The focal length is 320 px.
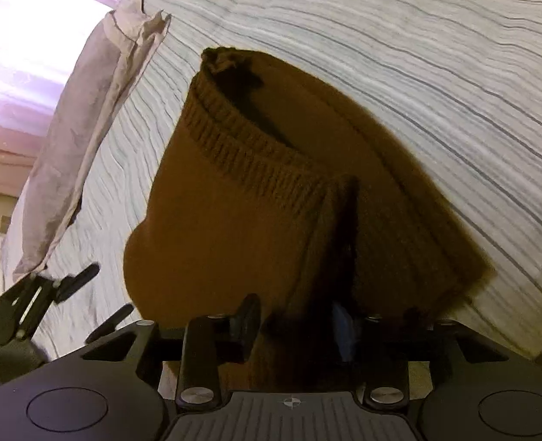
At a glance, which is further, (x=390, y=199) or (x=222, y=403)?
(x=390, y=199)

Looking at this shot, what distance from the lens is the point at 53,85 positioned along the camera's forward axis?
1.44 metres

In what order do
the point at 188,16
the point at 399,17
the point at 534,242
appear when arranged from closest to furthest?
1. the point at 534,242
2. the point at 399,17
3. the point at 188,16

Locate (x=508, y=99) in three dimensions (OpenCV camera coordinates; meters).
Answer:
(0.138, -0.072, 0.138)

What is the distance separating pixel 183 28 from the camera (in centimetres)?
41.7

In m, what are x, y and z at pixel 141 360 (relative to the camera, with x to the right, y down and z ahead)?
(-0.032, 0.034, 0.068)

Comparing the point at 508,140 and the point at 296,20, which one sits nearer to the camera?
the point at 508,140

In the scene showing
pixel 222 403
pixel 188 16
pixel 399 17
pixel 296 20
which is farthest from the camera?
pixel 188 16

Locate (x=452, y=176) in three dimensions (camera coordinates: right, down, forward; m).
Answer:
(0.104, -0.025, 0.160)

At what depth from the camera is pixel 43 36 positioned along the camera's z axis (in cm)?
118.7

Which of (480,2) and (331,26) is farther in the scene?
(331,26)

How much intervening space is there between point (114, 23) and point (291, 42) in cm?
45.9

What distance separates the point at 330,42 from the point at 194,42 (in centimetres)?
23.8

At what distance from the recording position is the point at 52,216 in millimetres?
625

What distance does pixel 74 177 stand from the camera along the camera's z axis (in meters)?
0.59

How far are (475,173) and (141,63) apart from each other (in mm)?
550

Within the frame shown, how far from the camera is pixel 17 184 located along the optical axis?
1540 millimetres

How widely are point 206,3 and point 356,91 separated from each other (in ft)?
1.09

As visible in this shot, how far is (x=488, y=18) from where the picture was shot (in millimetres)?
146

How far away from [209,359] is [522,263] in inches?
6.10

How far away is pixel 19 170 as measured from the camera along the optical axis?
153.4 centimetres

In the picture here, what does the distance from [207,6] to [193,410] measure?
485 millimetres

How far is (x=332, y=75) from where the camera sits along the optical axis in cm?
22.5
